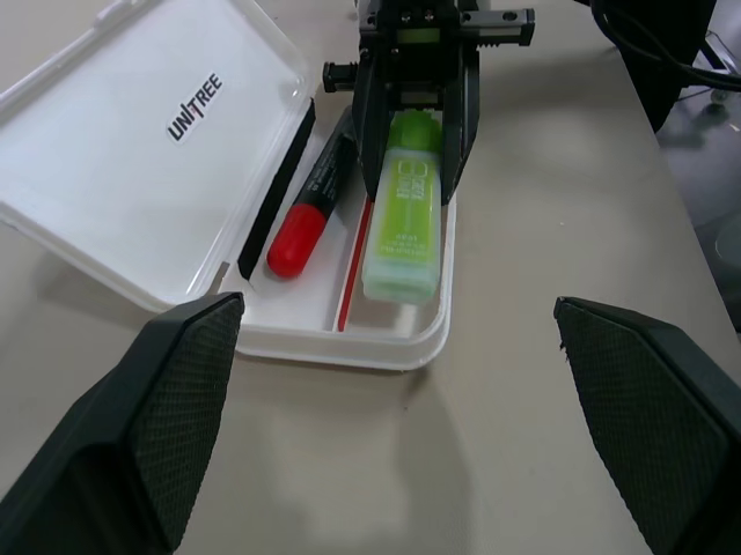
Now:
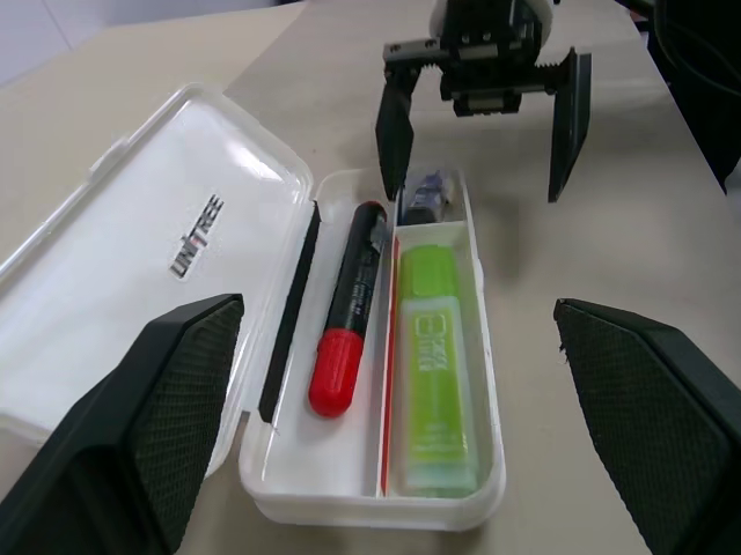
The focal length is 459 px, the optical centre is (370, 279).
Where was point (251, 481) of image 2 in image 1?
hidden
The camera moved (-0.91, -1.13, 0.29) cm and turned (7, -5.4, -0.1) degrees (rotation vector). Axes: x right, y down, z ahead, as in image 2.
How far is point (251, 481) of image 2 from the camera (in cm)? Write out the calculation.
In image 1: hidden, so can't triangulate
Depth by eye ≈ 15.4 cm
